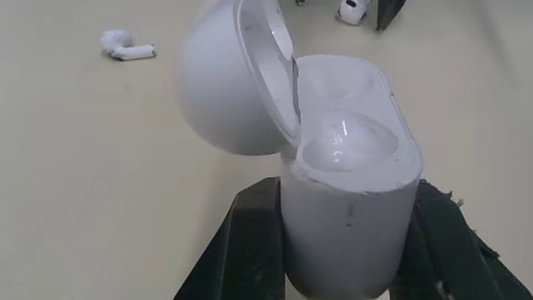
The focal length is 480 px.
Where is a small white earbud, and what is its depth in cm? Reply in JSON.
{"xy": [117, 40], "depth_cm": 22.4}
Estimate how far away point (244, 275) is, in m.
0.063
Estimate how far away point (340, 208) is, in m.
0.065
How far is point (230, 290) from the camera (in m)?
0.061
